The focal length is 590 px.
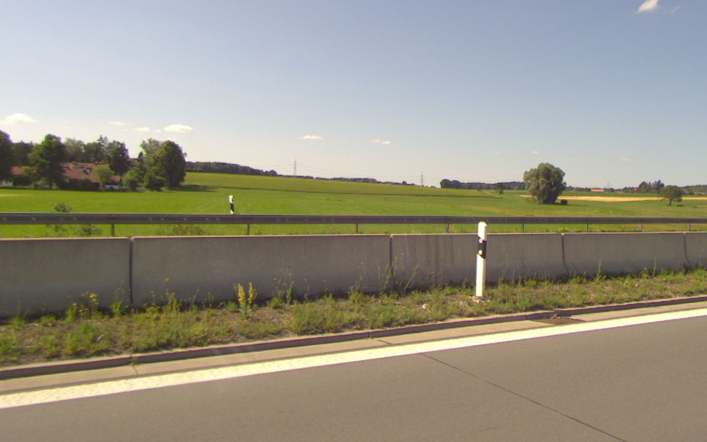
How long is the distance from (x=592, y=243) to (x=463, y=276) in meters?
3.15

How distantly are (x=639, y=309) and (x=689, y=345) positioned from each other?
1976mm

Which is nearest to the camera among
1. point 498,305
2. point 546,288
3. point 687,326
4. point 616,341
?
point 616,341

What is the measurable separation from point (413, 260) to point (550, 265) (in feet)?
9.13

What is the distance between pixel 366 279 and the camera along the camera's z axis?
8244 mm

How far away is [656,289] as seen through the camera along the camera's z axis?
9.46 m

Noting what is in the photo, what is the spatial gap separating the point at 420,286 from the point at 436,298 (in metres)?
0.47

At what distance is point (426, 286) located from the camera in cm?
835

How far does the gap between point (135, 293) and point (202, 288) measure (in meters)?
0.75

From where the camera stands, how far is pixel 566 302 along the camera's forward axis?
840 centimetres

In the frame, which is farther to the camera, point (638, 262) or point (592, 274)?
point (638, 262)

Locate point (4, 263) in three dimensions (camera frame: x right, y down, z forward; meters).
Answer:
(-3.66, 0.42, 6.45)

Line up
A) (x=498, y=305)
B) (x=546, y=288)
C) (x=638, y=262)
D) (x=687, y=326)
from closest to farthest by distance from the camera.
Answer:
1. (x=687, y=326)
2. (x=498, y=305)
3. (x=546, y=288)
4. (x=638, y=262)

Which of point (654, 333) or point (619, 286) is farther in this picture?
point (619, 286)

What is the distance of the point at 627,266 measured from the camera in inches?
421

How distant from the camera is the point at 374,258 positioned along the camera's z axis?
8396 millimetres

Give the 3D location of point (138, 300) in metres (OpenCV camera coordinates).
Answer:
(-2.43, 0.86, 6.89)

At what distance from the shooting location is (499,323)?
7196 millimetres

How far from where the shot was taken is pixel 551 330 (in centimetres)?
654

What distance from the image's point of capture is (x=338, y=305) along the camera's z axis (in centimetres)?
724

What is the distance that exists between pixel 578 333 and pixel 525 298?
155 cm

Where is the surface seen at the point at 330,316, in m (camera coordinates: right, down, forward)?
(-0.25, 1.06, 6.87)

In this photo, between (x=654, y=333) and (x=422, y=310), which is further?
(x=422, y=310)
